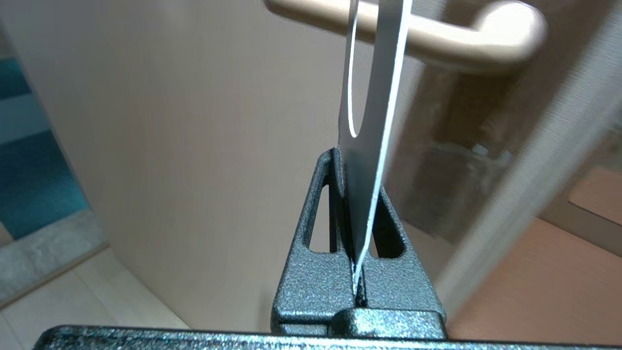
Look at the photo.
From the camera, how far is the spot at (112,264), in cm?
111.3
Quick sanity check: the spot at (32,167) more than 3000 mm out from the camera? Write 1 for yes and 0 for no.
0
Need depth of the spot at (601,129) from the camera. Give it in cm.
16.8
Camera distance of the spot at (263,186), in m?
0.382
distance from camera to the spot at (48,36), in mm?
546
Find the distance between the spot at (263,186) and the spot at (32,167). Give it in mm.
1576
